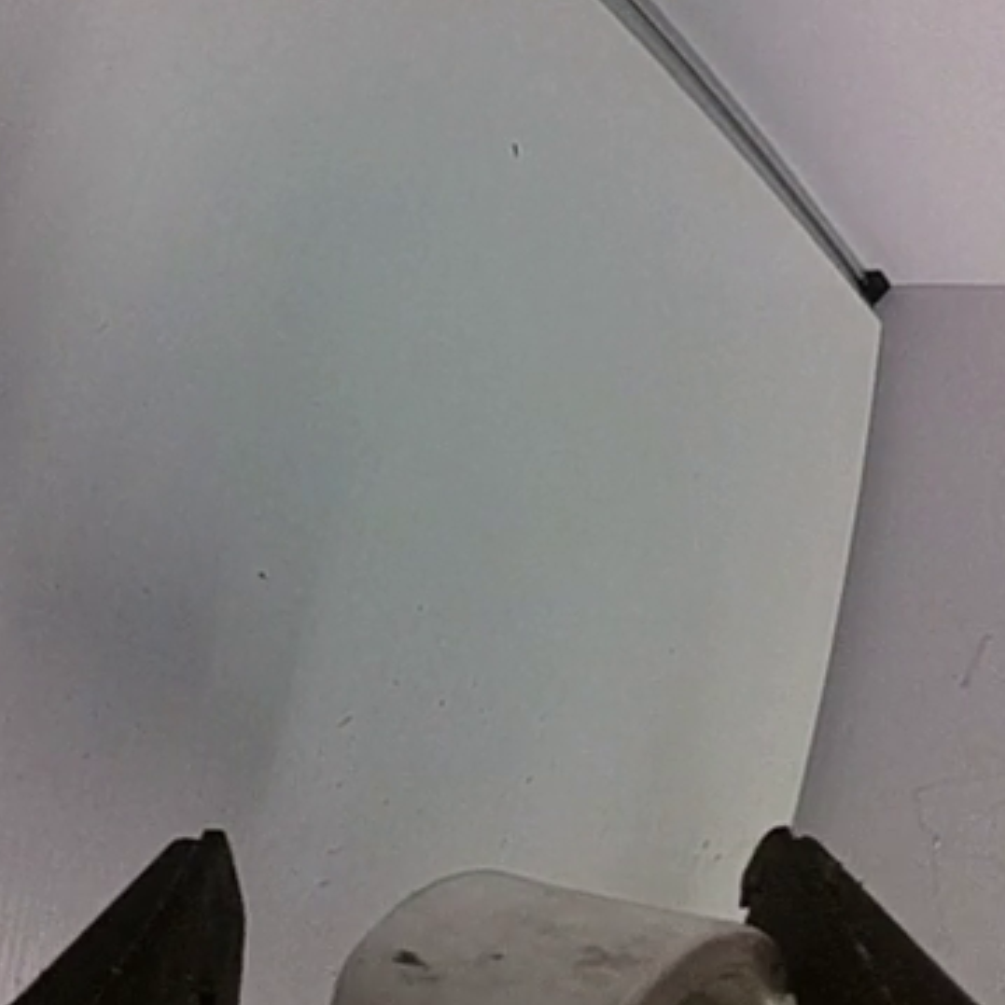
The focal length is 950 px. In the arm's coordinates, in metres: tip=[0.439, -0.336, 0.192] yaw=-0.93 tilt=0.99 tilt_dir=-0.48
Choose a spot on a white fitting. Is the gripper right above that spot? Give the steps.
White fitting: pixel (505, 978)
Going straight down, the gripper lands at: (505, 882)
Offset right in the image ~ -0.014 m
Offset up in the image ~ -0.001 m
Image right, in the arm's axes = (cos(yaw), sin(yaw)) = (cos(-0.93), sin(-0.93)) = (0.598, -0.802)
Image up, in the arm's axes = (-sin(yaw), cos(yaw)) = (0.802, 0.598)
Move = offset right * image right + offset up * image up = -0.014 * (0.598, -0.802) + (-0.001) * (0.802, 0.598) = (-0.009, 0.011) m
Target = tip + move = (0.439, -0.336) + (-0.009, 0.011) = (0.430, -0.325) m
Distance to move = sqrt((-0.009)**2 + 0.011**2) = 0.014 m
Lined up (within 0.02 m)? 0.014 < 0.02, so yes
